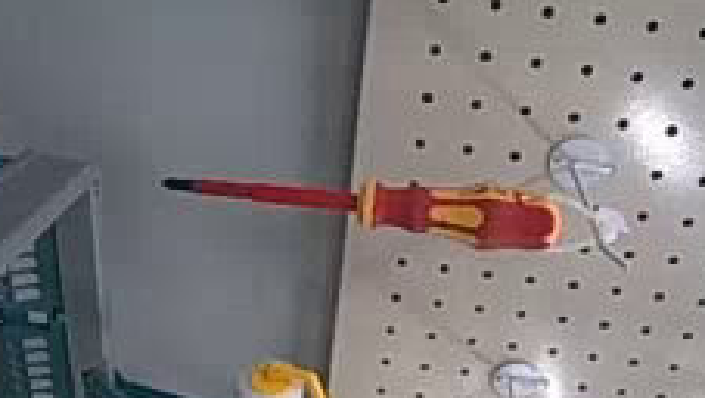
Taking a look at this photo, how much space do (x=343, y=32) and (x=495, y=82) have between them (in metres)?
0.10

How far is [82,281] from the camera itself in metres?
0.32

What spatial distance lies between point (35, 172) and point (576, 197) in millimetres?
302

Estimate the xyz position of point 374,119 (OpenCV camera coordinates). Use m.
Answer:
(0.013, -0.048, 0.407)

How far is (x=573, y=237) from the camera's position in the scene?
43.0 centimetres

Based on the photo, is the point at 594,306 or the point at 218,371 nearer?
the point at 594,306

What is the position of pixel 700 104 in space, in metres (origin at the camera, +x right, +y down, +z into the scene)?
(0.200, -0.055, 0.381)

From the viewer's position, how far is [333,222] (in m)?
0.47

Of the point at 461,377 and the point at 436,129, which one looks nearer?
the point at 436,129

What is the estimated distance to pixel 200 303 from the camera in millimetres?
523

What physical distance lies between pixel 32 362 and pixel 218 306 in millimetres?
183

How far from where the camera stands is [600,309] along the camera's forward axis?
0.45 m

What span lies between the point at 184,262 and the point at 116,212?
61 millimetres

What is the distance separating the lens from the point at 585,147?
398 mm

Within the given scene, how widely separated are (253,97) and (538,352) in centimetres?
26.6

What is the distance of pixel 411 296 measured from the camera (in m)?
0.46

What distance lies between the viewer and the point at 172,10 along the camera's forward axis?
1.374 feet

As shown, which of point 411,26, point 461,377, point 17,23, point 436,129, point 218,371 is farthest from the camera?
point 218,371

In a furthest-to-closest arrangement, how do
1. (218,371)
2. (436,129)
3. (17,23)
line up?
(218,371) → (17,23) → (436,129)

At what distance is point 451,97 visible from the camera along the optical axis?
395 mm

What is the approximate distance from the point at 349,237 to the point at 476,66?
5.51 inches

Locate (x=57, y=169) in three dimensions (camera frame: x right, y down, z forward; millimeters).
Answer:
(-121, -12, 279)

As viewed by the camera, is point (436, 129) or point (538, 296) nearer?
point (436, 129)
